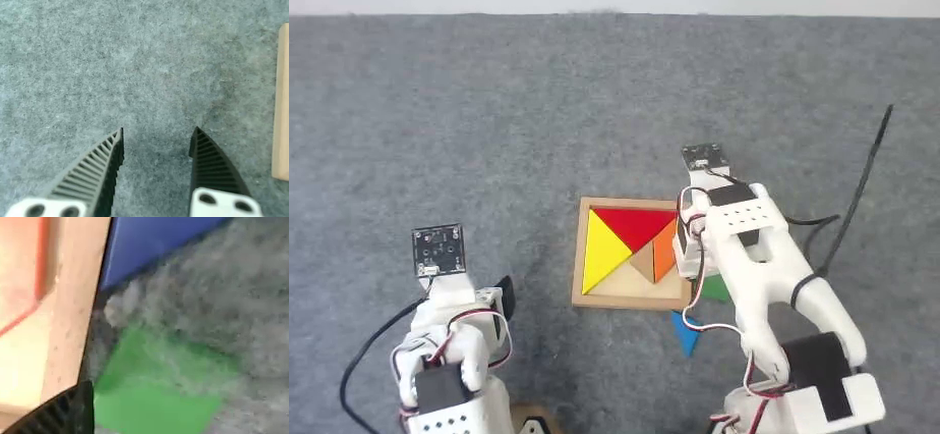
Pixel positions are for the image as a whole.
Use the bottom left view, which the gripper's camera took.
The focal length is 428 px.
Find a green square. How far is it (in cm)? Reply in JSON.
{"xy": [163, 391], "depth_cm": 13.0}
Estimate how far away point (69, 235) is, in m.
0.107
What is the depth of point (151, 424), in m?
0.135
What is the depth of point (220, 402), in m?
0.131
